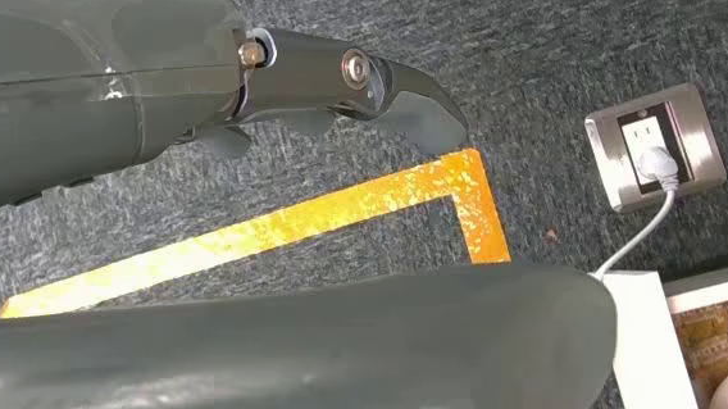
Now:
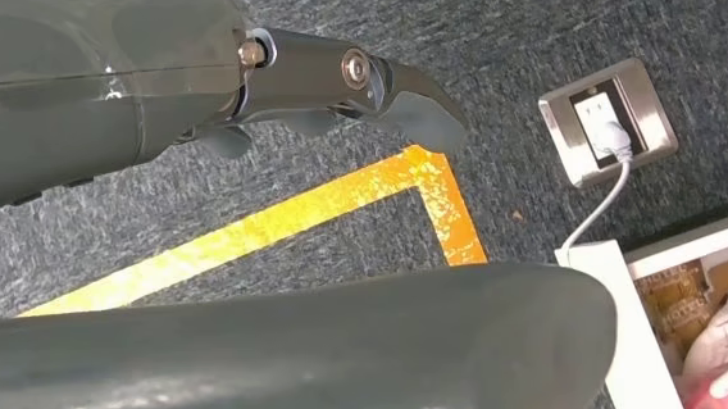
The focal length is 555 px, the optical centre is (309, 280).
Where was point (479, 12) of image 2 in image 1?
[533, 22]
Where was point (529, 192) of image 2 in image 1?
[566, 212]
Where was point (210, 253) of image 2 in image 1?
[234, 244]
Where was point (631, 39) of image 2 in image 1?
[688, 63]
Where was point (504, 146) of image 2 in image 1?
[544, 163]
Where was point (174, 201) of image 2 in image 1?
[202, 189]
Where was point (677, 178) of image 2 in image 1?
[721, 212]
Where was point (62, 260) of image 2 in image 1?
[83, 238]
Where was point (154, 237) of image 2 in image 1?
[178, 223]
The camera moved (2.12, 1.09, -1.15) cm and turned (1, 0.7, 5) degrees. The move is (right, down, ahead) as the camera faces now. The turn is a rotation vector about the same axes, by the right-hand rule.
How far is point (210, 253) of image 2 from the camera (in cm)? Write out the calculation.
Same point in image 1: (234, 244)
Lens distortion: small
Corrected for the turn = (234, 244) rotated by (-1, -0.7, -5) degrees = (225, 261)
Disparity in x = 225 - 210 = 15 px
Pixels from centre = 225 - 309 = -84 px
Depth = (focal length * move right - pixels from centre * move ahead) / disparity = (555 * 2.12 - (-84) * (-1.15)) / 15 = (1176.6 - 96.6) / 15 = 1080 / 15 = 72.0 cm
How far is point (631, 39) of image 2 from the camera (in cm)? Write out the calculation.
Same point in image 1: (688, 63)
Lens distortion: small
Corrected for the turn = (688, 63) rotated by (-1, -0.7, -5) degrees = (656, 44)
Disparity in x = 656 - 631 = 25 px
Pixels from centre = 656 - 309 = 347 px
Depth = (focal length * move right - pixels from centre * move ahead) / disparity = (555 * 2.12 - 347 * (-1.15)) / 25 = (1176.6 - (-399.05)) / 25 = 1575.65 / 25 = 63.0 cm
